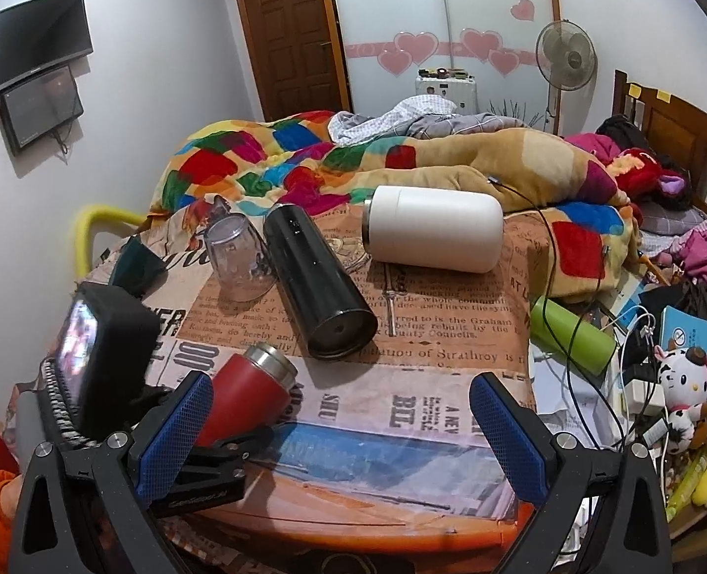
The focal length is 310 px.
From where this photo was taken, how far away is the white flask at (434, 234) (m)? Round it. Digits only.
0.28
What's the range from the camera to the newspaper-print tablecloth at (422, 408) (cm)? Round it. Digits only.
23
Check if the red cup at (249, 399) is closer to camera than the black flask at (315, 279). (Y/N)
Y.
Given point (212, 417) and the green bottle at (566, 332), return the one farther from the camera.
green bottle at (566, 332)
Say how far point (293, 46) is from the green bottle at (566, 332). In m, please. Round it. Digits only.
2.87
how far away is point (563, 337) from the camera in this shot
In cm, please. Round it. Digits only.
38
